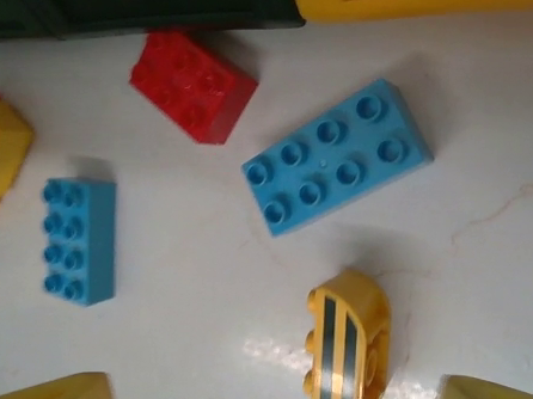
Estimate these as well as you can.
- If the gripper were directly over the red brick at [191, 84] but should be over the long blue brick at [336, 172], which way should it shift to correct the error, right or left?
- right
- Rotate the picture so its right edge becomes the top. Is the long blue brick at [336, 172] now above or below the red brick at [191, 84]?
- above
